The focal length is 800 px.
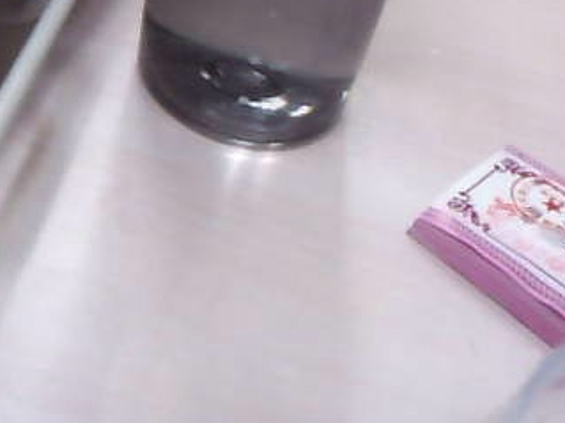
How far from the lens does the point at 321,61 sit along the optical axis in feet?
0.83

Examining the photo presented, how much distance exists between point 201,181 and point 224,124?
0.075ft

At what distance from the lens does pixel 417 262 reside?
24.2 centimetres

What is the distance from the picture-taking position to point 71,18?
0.922 feet

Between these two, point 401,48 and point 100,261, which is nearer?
point 100,261

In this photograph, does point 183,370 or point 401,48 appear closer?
point 183,370

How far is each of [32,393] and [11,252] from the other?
0.141 feet

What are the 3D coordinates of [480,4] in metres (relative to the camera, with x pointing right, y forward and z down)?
(0.084, 0.358, -0.088)

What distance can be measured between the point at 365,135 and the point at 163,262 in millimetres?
94

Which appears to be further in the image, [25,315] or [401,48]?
[401,48]

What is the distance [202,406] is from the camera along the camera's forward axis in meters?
0.19

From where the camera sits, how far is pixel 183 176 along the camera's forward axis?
243 millimetres

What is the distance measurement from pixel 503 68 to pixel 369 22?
94 millimetres

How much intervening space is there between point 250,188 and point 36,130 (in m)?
0.07

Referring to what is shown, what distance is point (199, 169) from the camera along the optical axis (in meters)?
0.25

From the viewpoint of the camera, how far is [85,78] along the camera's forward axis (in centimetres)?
26.2

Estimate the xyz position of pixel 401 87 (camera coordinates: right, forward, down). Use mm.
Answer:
(43, 302, -45)

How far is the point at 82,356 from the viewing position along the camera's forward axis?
0.627 ft

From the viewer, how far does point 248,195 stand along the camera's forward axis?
0.801 ft

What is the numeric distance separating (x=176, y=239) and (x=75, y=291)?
34 mm

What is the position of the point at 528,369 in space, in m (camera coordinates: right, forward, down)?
(0.069, 0.224, 0.044)
